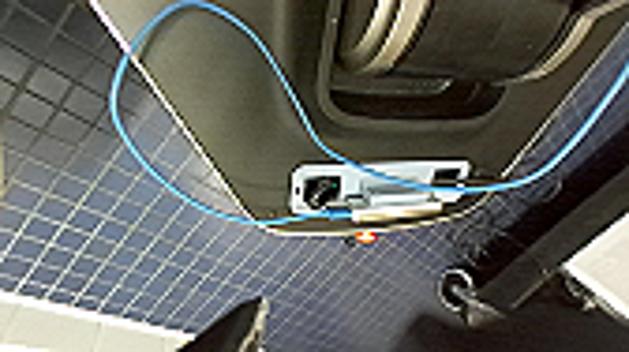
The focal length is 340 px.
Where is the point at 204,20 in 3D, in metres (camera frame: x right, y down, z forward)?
(-0.080, -0.125, 0.255)

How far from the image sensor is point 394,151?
36.2cm

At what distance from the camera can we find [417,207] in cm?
35.7

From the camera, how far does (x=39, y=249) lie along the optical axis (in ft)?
2.025

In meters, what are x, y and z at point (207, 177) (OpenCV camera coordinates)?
(-0.201, -0.013, 0.662)

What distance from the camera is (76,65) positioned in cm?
50.2

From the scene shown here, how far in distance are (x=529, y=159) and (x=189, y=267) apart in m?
1.009

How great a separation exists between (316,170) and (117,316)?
69.0 centimetres

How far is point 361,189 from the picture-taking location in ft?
1.181

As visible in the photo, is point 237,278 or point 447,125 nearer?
point 447,125

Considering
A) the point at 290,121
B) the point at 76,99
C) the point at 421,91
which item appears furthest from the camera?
the point at 76,99

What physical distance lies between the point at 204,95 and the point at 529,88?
1.178ft

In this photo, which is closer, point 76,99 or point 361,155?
point 361,155

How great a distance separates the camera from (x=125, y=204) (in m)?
0.630

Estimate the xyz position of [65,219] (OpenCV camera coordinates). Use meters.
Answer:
(-0.443, 0.063, 0.605)

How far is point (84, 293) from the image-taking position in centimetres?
69.9

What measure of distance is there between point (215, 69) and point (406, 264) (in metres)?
0.906

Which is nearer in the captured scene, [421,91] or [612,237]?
[421,91]

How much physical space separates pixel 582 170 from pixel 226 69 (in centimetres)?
126.8

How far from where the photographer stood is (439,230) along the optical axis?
1.002 metres

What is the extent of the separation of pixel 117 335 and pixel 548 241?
3.762ft

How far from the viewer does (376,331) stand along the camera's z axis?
3.842 feet

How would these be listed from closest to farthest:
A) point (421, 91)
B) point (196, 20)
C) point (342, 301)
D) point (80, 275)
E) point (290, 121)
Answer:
point (196, 20) → point (290, 121) → point (421, 91) → point (80, 275) → point (342, 301)
